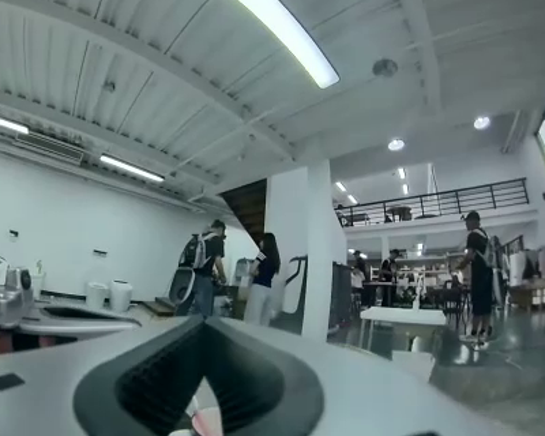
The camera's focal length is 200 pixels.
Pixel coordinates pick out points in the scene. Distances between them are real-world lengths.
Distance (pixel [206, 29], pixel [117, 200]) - 3.71 m.
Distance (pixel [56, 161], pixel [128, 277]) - 2.78 m.
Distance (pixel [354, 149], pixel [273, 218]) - 1.49 m.
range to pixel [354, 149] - 2.46 m.
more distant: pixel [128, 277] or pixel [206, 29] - Pixel [128, 277].
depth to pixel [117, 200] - 3.46 m.
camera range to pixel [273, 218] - 3.20 m.
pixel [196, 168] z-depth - 3.46 m.
